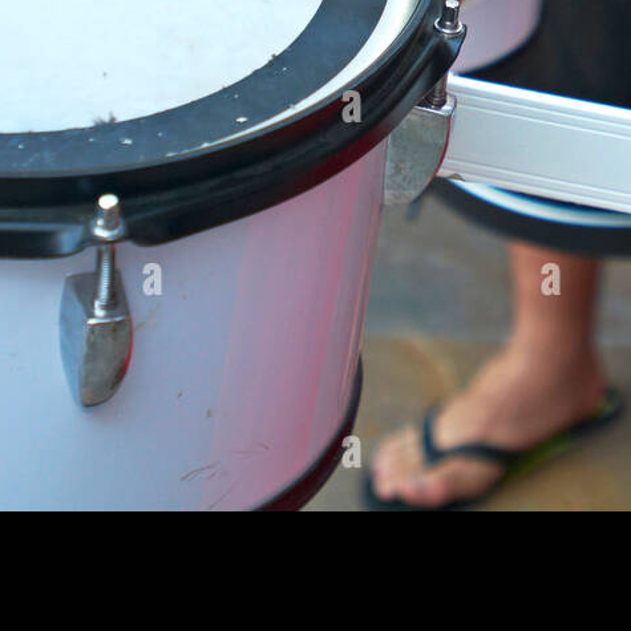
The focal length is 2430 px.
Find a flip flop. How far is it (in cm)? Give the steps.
Location: (493, 456)
Endpoints: (361, 500), (623, 407)
Span in the image = √((623 - 361)² + (500 - 407)²) = 278 px
Physical span ≈ 19.7 cm
Depth = focal length · physical span / span in the image = 2430 · 19.7 / 278 = 172.2 cm
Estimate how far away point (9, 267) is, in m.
0.959
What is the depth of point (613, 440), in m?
1.752
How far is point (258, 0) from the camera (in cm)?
103.8
